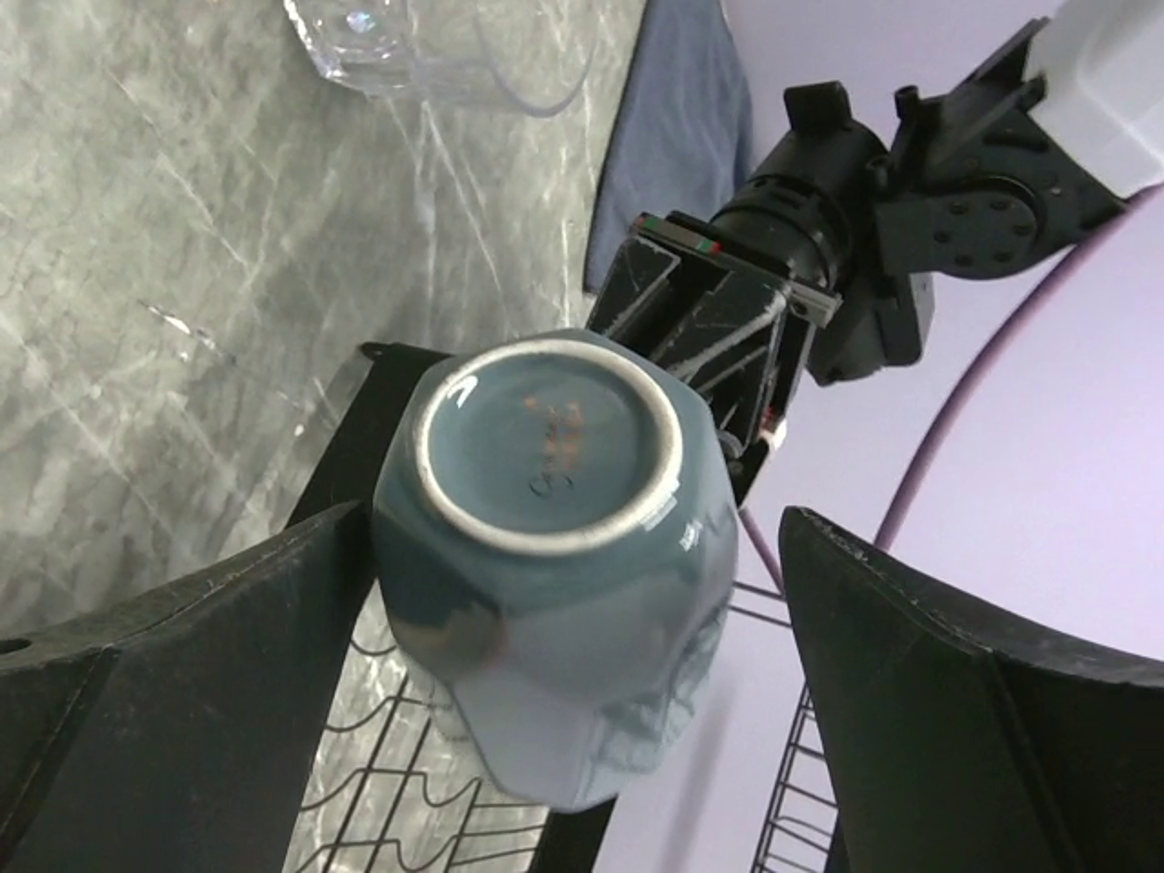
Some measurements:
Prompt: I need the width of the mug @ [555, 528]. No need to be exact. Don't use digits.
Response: Seven centimetres.

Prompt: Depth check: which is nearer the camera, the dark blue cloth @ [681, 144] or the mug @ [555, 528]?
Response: The mug.

